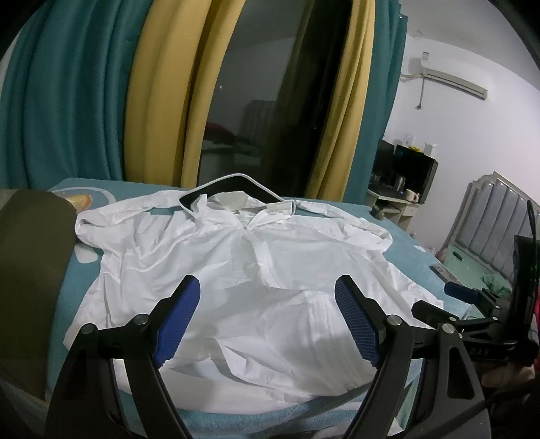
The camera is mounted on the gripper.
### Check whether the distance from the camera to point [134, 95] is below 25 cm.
nope

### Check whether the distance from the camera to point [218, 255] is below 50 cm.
yep

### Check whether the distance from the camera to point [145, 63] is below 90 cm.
yep

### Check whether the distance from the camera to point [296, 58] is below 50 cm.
nope

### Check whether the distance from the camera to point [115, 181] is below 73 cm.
yep

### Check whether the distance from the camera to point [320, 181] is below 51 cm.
nope

